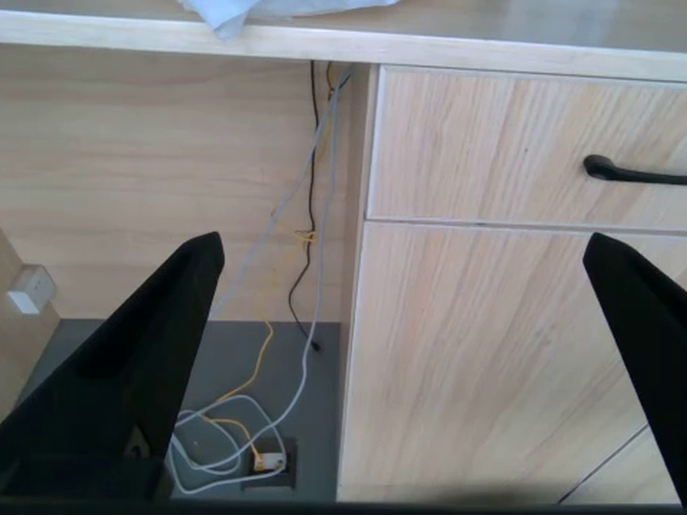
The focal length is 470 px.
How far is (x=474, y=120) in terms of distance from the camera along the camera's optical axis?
32.6 centimetres

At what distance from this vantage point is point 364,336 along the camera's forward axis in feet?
1.69

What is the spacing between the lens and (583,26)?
0.970 ft

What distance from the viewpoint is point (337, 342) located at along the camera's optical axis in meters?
1.24

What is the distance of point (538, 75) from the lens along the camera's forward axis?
30.3 cm

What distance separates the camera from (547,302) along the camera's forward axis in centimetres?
46.8

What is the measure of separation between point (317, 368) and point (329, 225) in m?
0.37

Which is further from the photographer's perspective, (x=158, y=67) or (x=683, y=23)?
(x=158, y=67)

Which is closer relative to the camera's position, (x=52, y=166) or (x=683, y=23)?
(x=683, y=23)

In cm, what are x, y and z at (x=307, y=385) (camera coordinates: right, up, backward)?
(-8.2, -31.1, -117.3)

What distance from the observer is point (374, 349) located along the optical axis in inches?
20.94

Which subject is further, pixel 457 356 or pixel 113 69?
pixel 113 69

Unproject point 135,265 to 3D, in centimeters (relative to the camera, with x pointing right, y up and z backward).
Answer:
(-47.2, -2.2, -116.1)

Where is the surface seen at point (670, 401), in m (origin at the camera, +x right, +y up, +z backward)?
(0.065, -0.029, -0.093)

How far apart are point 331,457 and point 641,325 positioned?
106.7 cm

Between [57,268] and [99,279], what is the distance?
0.09m

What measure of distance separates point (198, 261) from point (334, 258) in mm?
1006

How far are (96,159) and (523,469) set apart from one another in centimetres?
94.7

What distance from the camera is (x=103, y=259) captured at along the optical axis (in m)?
1.15

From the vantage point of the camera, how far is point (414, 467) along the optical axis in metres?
0.78

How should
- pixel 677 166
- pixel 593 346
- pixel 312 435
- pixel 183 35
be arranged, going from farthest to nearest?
pixel 312 435
pixel 593 346
pixel 677 166
pixel 183 35

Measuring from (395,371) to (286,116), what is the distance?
51.4 centimetres

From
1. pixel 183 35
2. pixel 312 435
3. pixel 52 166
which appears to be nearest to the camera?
pixel 183 35
